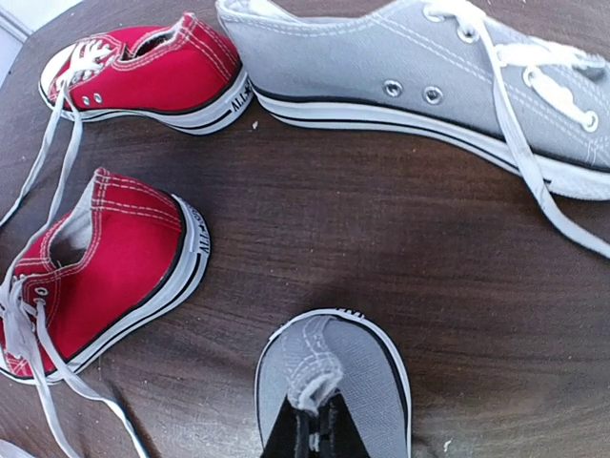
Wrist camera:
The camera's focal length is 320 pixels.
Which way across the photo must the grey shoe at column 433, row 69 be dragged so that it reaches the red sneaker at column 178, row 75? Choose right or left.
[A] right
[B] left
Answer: [B] left
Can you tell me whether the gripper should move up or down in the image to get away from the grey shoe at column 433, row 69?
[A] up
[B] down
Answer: [B] down
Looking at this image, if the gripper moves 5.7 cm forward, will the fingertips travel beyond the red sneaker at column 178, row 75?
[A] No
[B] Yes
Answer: [A] No
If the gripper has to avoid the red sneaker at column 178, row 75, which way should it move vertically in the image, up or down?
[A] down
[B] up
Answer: [A] down
